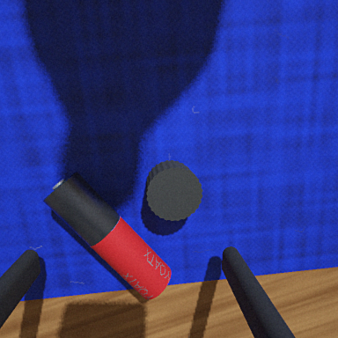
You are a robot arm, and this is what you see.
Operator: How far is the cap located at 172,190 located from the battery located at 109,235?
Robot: It comes to 0.032 m.
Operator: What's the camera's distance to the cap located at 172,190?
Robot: The cap located at 172,190 sits about 0.093 m away.
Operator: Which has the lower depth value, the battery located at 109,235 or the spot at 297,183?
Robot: The battery located at 109,235 is closer.
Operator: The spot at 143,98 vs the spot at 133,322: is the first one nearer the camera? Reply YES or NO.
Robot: YES
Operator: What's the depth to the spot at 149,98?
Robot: It's roughly 0.099 m from the lens.
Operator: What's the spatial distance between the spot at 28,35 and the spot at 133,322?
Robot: Around 0.151 m.
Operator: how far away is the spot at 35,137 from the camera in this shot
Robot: I'd estimate 0.097 m.
